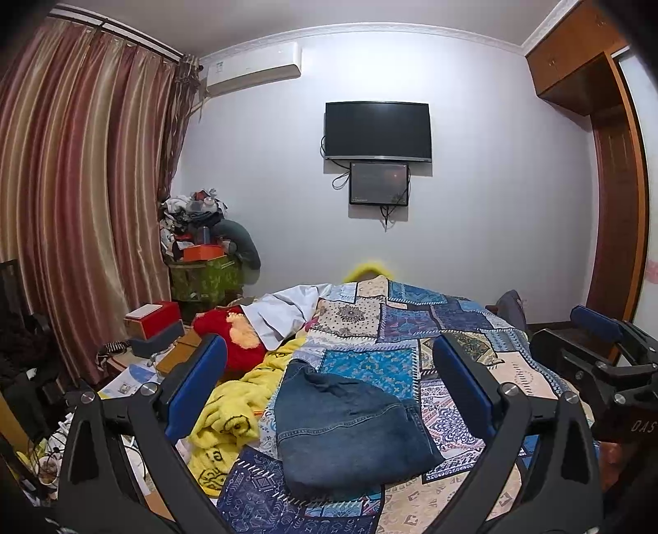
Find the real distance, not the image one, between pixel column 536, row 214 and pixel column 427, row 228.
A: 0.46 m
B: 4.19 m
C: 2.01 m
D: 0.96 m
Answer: D
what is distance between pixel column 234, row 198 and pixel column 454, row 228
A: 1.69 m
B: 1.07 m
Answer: A
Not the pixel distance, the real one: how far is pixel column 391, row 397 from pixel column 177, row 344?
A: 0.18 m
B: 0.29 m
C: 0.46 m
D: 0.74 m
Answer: D
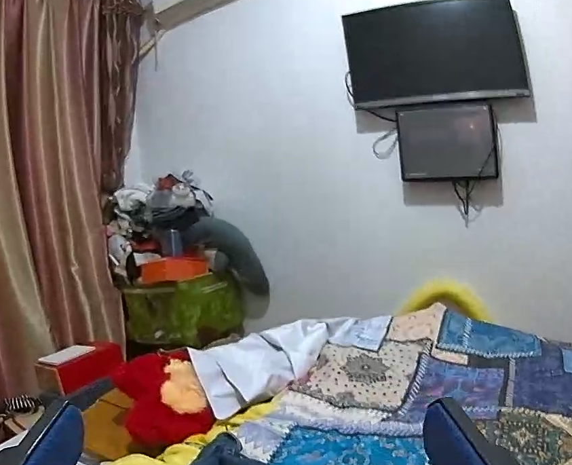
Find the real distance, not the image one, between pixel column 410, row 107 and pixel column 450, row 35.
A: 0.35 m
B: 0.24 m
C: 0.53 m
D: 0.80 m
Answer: A
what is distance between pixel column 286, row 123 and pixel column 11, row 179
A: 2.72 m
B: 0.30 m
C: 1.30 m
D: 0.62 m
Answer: C
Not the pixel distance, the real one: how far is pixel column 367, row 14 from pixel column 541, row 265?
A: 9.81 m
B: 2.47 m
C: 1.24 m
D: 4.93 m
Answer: C
